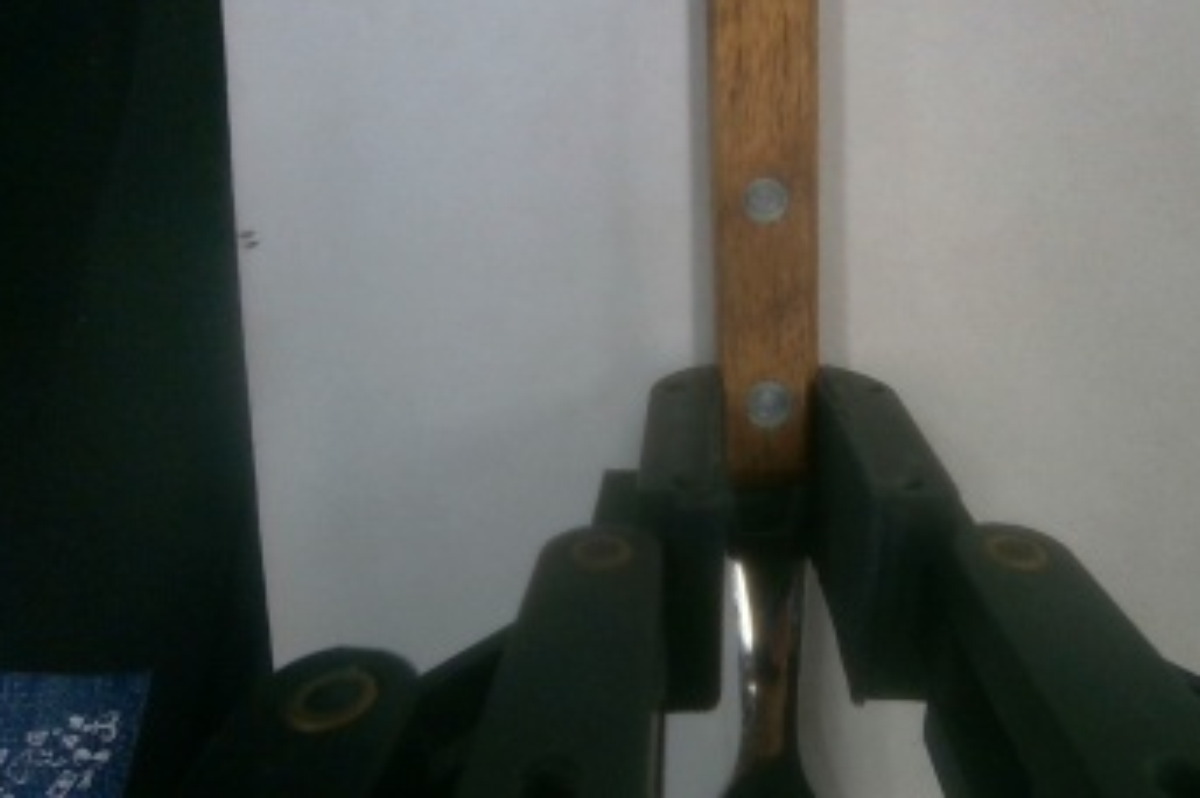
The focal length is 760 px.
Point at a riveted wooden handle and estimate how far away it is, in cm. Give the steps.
Pixel: (764, 358)
Edge pixels: (715, 220), (816, 220)
Apparent size = 816 - 715 = 101 px
True size ~ 1.2 cm
Depth = focal length * true size / apparent size = 760 * 1.2 / 101 = 9.0 cm
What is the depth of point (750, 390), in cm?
8.8
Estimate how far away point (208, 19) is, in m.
0.11
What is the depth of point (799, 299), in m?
0.09
